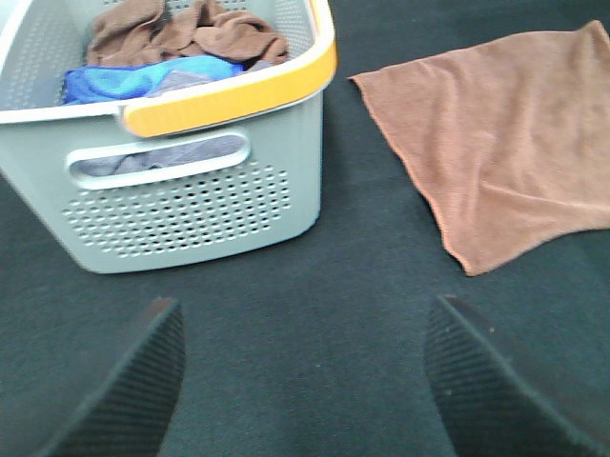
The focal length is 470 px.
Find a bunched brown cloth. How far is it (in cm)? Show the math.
Pixel: (180, 32)
Edge pixels: (93, 33), (276, 33)
Size in the image = 276 - 93 = 183 px
Actual size ≈ 21.5 cm
Depth = focal length × actual size / size in the image = 470 × 21.5 / 183 = 55.2 cm
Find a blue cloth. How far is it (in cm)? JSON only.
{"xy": [143, 76], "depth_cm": 50.0}
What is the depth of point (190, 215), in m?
0.370
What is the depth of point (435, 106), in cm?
56.2
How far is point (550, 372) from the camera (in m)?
0.083
